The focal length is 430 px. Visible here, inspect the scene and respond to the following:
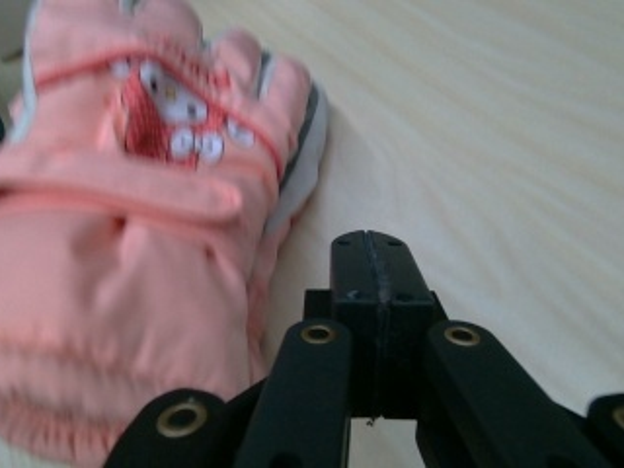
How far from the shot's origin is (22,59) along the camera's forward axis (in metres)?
0.303

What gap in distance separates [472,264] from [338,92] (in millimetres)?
128

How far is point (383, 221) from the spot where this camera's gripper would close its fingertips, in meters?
0.092

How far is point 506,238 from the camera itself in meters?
0.188

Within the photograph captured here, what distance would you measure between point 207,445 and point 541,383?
5.83 inches

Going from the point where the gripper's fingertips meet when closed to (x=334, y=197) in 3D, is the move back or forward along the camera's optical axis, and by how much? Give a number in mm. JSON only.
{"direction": "forward", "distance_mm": 98}

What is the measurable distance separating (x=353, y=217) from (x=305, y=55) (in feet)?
0.413

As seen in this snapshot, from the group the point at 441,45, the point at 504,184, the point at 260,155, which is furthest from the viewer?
the point at 441,45

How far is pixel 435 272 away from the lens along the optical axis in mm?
184

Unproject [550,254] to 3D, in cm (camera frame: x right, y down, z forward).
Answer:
(10.5, 0.9, 18.2)

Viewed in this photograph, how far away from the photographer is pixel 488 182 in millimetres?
205

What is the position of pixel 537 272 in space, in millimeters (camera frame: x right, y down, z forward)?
(97, 16, 179)

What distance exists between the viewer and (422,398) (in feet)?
0.240

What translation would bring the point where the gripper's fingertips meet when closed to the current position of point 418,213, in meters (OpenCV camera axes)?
(0.039, -0.016, 0.088)

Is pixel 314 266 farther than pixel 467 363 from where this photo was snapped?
Yes

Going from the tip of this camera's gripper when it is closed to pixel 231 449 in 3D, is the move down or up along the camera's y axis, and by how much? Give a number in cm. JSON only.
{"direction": "down", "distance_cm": 2.2}

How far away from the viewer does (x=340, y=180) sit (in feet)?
0.705

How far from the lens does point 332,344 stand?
66 mm

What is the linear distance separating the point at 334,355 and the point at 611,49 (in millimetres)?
280

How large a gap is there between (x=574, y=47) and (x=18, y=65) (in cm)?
36.5

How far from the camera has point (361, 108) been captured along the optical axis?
0.239 m

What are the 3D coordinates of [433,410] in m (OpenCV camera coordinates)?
(0.020, 0.029, 0.069)

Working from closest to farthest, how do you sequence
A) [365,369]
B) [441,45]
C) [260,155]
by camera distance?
[365,369] < [260,155] < [441,45]

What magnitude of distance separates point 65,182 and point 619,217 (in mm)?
224

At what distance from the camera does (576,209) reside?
0.630 ft

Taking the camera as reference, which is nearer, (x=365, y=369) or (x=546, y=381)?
(x=365, y=369)
